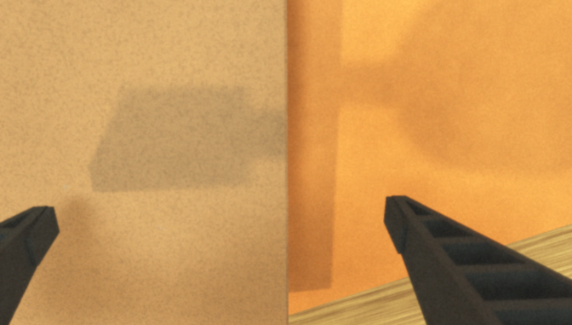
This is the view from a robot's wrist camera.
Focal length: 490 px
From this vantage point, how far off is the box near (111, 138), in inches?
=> 5.5 in
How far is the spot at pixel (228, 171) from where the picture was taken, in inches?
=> 5.8 in
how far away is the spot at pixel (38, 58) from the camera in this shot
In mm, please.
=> 130 mm
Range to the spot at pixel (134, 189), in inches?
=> 5.8 in
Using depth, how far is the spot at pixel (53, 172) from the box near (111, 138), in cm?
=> 2.2 cm
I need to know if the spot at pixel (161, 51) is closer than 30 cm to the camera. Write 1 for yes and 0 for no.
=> 1
